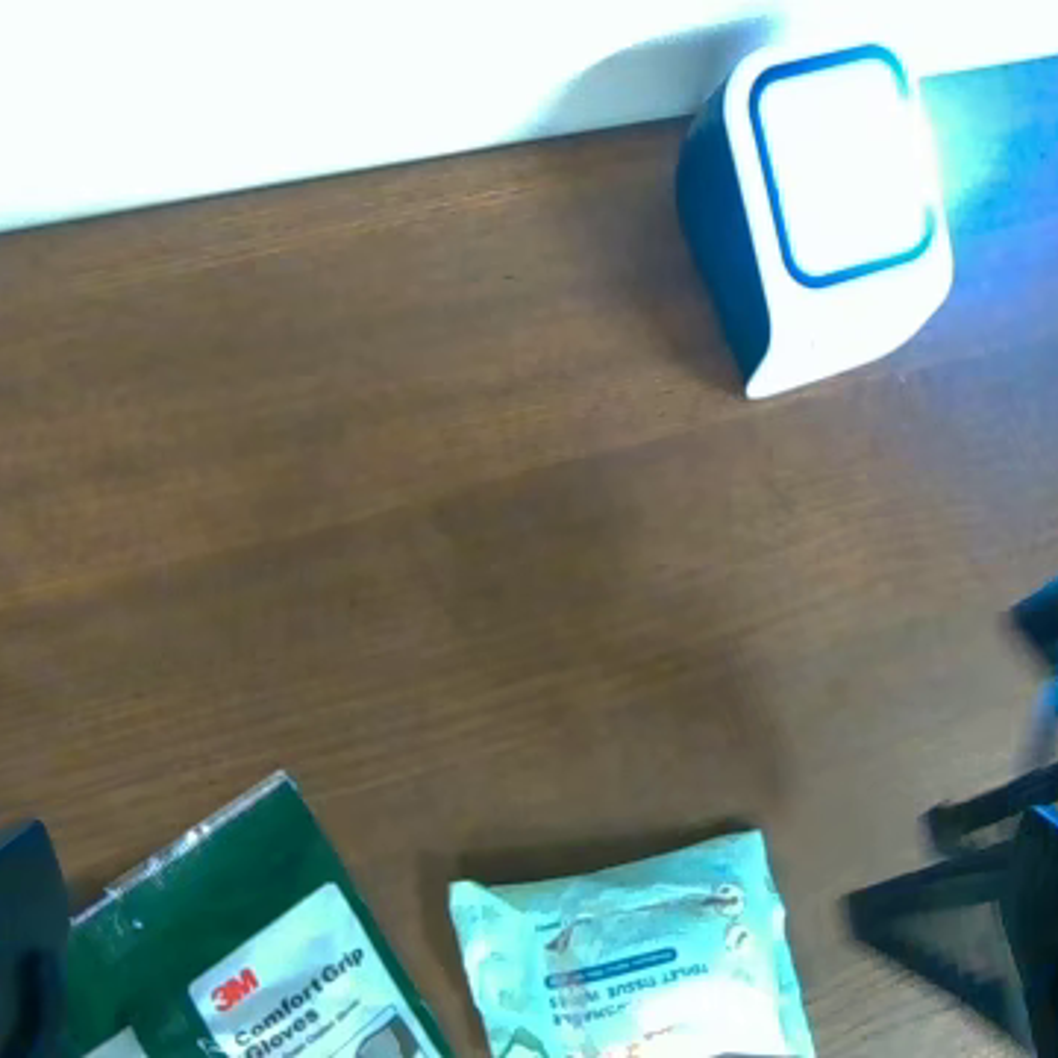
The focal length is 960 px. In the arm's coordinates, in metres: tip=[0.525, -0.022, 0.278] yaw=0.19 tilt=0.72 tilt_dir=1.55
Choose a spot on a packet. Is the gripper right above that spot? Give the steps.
Packet: pixel (627, 959)
Spot straight below the gripper: (402, 789)
Gap right in the picture ~ 0.081 m
Gap up in the picture ~ -0.057 m
Picture right, in the arm's axes = (cos(yaw), sin(yaw)) = (cos(0.19), sin(0.19)) = (0.982, 0.189)
Picture up, in the arm's axes = (-sin(yaw), cos(yaw)) = (-0.189, 0.982)
Move = gap right * picture right + gap up * picture up = 0.081 * (0.982, 0.189) + (-0.057) * (-0.189, 0.982) = (0.090, -0.041) m
Target = tip + move = (0.525, -0.022) + (0.090, -0.041) = (0.615, -0.063) m
Length of the move = sqrt(0.090**2 + (-0.041)**2) = 0.099 m
Lined up (within 0.02 m)? 0.099 >= 0.02, so no
